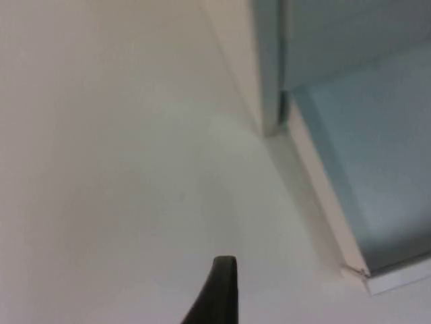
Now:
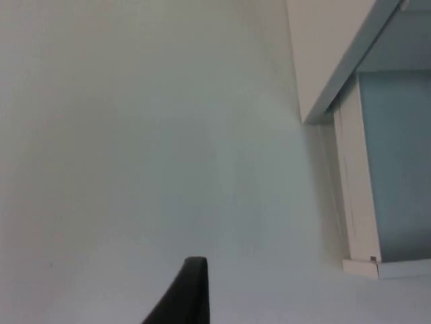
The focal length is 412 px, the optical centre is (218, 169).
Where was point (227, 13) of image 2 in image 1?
[157, 44]
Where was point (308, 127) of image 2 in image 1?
[269, 139]
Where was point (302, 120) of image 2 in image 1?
[261, 135]
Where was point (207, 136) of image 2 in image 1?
[171, 180]
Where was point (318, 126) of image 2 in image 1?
[279, 136]
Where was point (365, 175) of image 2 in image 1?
[332, 185]
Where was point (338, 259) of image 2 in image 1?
[334, 269]
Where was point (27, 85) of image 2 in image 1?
out of view
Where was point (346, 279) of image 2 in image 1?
[347, 287]
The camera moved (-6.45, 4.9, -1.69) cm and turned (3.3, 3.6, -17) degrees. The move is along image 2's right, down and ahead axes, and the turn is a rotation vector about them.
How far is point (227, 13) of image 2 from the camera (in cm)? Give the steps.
Match in image 1: (157, 44)
Lens distortion: small
Without the rotation = (157, 44) rotated by (-3.3, -3.6, 17) degrees = (168, 52)
Disparity in x = 168 - 227 = -59 px
Pixels from centre = 168 - 218 = -50 px
Depth = (focal length × move right - pixels from centre × move ahead) / disparity = (412 × (-6.45) - (-50) × (-1.69)) / (-59) = (-2657.4 - 84.5) / (-59) = -2741.9 / (-59) = 46.5 cm
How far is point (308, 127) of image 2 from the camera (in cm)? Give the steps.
Match in image 1: (269, 139)
Lens distortion: small
Without the rotation = (269, 139) rotated by (-3.3, -3.6, 17) degrees = (246, 175)
Disparity in x = 246 - 308 = -62 px
Pixels from centre = 246 - 218 = 28 px
Depth = (focal length × move right - pixels from centre × move ahead) / disparity = (412 × (-6.45) - 28 × (-1.69)) / (-62) = (-2657.4 - (-47.32)) / (-62) = -2610.08 / (-62) = 42.1 cm
